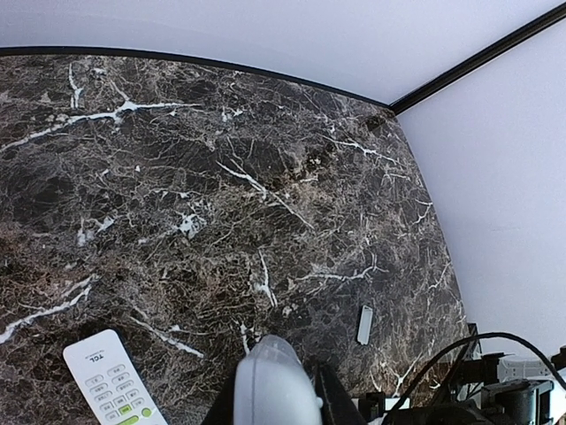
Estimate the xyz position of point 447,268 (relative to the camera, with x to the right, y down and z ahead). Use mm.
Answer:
(457, 146, 711)

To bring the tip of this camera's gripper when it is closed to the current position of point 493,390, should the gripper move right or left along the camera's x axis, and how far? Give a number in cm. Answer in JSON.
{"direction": "right", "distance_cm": 23.6}

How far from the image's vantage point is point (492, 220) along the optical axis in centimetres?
70.4

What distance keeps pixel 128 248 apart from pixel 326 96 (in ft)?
1.64

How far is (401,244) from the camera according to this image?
589 millimetres

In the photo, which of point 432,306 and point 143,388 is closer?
point 143,388

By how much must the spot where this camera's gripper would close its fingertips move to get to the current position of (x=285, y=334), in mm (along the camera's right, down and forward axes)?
(10, 93, 260)

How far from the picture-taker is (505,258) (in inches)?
26.79

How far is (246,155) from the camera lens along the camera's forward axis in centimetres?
40.9

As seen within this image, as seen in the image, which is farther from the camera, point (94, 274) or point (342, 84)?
point (342, 84)

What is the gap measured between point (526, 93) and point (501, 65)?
0.344 ft

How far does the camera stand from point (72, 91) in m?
0.28

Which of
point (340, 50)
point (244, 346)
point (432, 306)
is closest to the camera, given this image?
point (244, 346)

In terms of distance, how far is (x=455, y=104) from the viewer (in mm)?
742

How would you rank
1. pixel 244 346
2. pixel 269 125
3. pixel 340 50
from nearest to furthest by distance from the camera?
pixel 244 346
pixel 269 125
pixel 340 50

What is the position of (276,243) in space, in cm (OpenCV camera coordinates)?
(0.1, 3.9, 39.0)

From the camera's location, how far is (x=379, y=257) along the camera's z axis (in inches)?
20.67

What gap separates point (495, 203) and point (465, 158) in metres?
0.16

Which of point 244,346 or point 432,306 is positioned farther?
point 432,306

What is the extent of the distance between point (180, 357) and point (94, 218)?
0.16 metres

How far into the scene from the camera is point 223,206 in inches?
14.18

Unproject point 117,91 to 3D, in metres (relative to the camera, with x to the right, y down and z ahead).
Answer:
(-0.192, -0.148, 0.315)

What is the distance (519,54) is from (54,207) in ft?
3.40

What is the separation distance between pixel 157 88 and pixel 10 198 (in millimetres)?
229

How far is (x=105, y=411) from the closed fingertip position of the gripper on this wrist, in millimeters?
213

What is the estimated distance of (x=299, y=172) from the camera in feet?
1.52

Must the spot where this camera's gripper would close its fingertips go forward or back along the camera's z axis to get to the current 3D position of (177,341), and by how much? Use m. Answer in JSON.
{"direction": "forward", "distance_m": 0.181}
